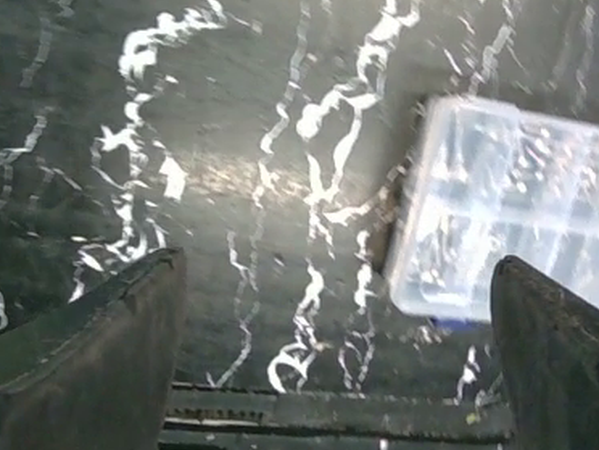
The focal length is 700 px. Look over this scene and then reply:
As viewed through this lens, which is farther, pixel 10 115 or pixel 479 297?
pixel 479 297

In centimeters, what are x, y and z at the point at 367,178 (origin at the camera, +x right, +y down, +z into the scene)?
(4.4, -3.0, 44.2)

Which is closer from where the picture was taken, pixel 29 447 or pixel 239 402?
pixel 29 447

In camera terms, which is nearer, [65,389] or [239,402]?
[65,389]

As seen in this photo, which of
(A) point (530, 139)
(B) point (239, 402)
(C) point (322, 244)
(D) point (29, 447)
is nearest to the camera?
(D) point (29, 447)

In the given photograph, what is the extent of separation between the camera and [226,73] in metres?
0.403

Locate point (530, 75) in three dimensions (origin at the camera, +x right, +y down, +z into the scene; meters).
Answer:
(0.151, -0.097, 0.439)

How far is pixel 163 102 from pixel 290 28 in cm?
8.5

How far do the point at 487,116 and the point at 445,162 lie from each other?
0.119 ft

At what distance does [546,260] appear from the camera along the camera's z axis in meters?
0.442

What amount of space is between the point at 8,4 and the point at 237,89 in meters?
0.129

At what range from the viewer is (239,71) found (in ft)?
1.327

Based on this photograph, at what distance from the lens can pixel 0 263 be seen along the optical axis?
1.366ft

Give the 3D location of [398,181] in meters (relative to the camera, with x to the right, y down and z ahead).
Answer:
(0.064, -0.028, 0.446)

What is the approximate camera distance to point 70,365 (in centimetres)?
9.0

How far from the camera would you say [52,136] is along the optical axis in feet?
1.304

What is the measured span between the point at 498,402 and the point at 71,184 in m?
0.342

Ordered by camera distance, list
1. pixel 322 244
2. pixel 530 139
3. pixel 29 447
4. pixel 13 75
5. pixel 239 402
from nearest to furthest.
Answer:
pixel 29 447
pixel 13 75
pixel 530 139
pixel 322 244
pixel 239 402

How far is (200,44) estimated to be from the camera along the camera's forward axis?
39.5 centimetres

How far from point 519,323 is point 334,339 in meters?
0.359

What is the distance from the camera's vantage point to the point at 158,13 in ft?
1.265

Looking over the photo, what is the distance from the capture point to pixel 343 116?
16.74 inches

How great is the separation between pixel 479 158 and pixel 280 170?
4.73 inches
